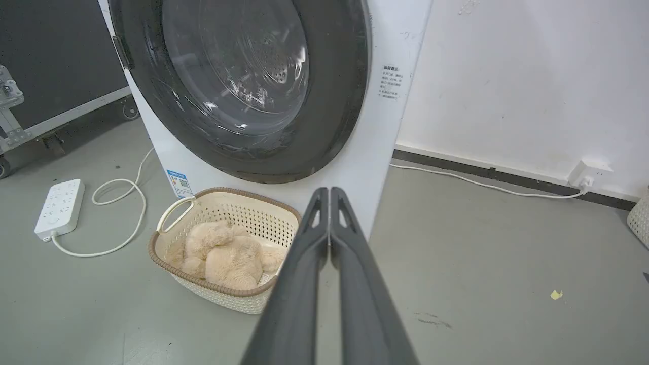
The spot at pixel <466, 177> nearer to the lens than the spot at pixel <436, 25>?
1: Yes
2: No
2
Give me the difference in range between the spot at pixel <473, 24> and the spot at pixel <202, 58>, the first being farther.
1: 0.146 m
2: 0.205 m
2
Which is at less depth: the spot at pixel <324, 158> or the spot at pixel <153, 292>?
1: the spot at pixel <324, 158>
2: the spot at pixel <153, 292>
1
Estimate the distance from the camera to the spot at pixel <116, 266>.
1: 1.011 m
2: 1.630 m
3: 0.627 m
3
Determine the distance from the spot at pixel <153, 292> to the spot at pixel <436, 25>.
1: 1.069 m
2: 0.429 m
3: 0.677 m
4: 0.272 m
1
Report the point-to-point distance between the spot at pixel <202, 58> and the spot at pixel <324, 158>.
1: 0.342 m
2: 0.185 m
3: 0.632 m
1
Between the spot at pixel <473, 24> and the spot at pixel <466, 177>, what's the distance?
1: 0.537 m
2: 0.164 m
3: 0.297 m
1
